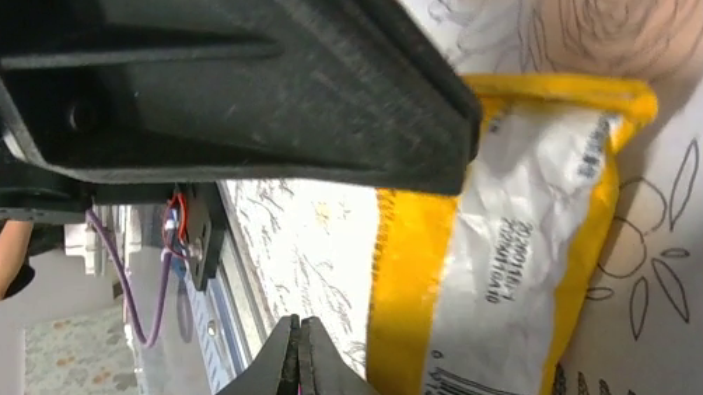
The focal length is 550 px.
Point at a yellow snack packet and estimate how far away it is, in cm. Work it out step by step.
Pixel: (483, 269)
Endpoints: (379, 193), (592, 272)
Apparent size = √((592 − 379)² + (272 − 193)²) = 227 px
Real size ≈ 4.2 cm
Distance = focal length × real size ÷ apparent size = 550 × 4.2 ÷ 227 = 10.2 cm
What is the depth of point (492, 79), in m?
0.10
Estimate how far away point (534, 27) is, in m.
0.11
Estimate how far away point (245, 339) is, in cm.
30.3
